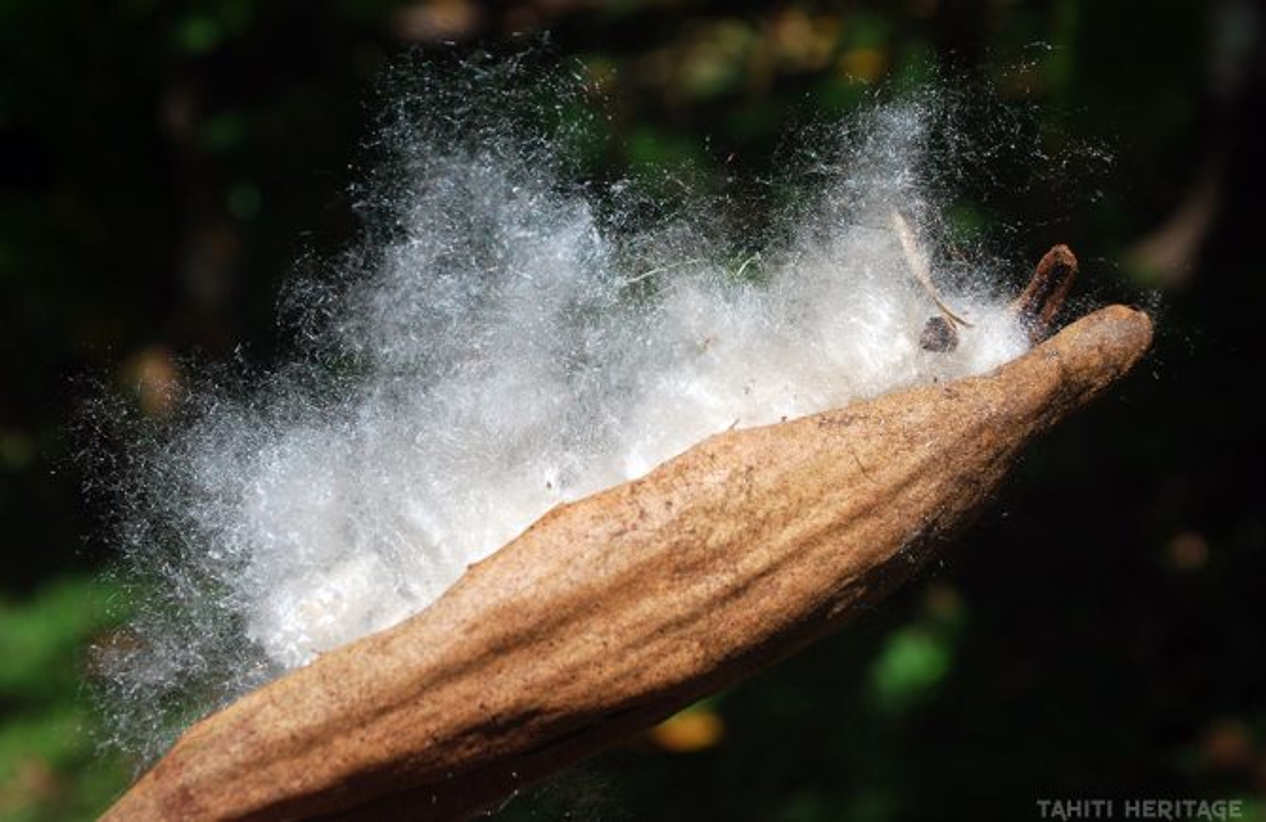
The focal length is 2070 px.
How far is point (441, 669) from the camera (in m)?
0.202
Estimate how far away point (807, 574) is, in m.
0.211
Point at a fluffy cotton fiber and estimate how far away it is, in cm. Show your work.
Position in the image: (508, 387)
Edge pixels: (129, 576), (924, 175)
Size in pixels = √((924 - 129)² + (576 - 175)²) = 890 px
Real size ≈ 10.5 cm
Distance = focal length × real size / size in pixels = 2070 × 10.5 / 890 = 24.4 cm
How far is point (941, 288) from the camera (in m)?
0.249
